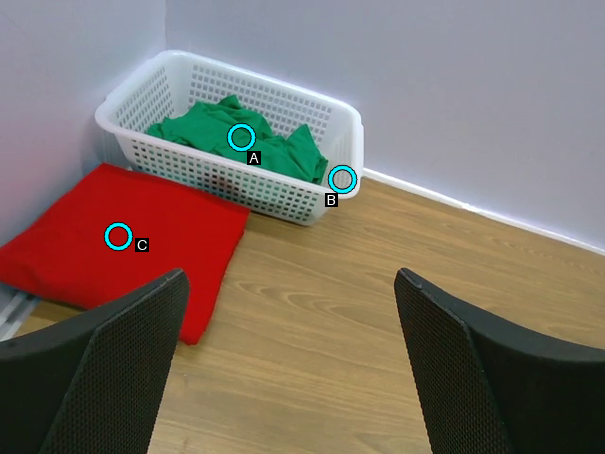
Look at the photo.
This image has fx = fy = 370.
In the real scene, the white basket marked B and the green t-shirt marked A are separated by 7.9 inches, point to point.
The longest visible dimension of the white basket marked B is 14.0 inches.
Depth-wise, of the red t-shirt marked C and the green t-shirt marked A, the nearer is the red t-shirt.
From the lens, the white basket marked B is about 20.8 inches away.
